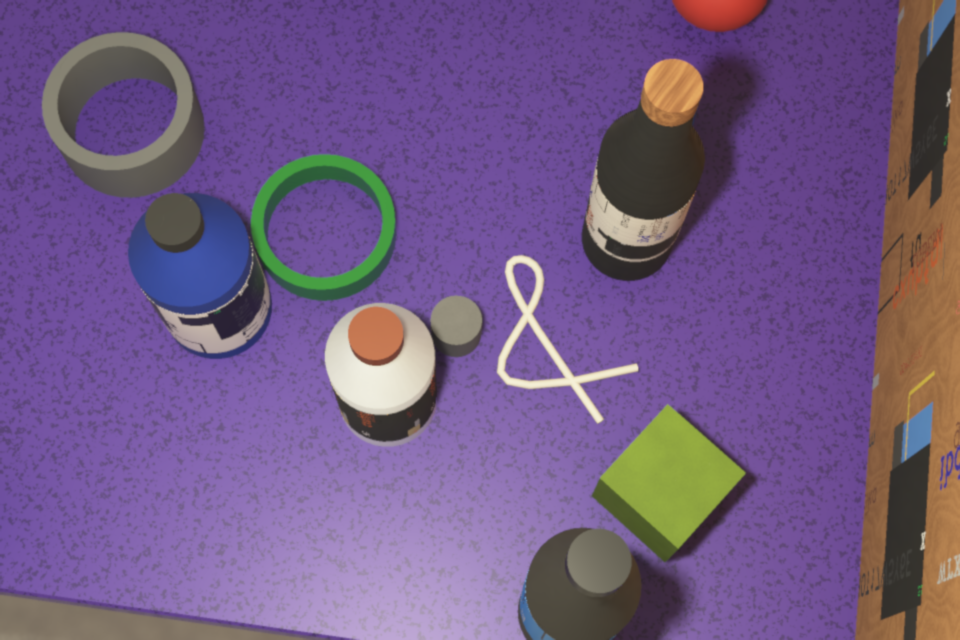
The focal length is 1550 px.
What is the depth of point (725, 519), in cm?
95.8
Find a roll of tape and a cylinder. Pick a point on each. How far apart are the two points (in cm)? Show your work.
Roll of tape: at (302, 176), depth ≈ 100.5 cm
Cylinder: at (456, 326), depth ≈ 96.1 cm
Offset across the image ≈ 14.0 cm
Depth offset = 100.5 − 96.1 = 4.4 cm
Total distance = √(offset across the image² + depth offset²) = √(14.0² + 4.4²) = 14.7 cm
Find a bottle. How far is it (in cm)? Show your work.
Position in the image: (383, 373)
Edges: (334, 391), (434, 357)
Apparent size = √((434 − 334)² + (391 − 357)²) = 106 px
Physical size ≈ 5.9 cm
Depth = focal length × physical size / apparent size = 1550 × 5.9 / 106 = 86.3 cm
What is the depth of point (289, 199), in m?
1.015
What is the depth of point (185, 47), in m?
1.045
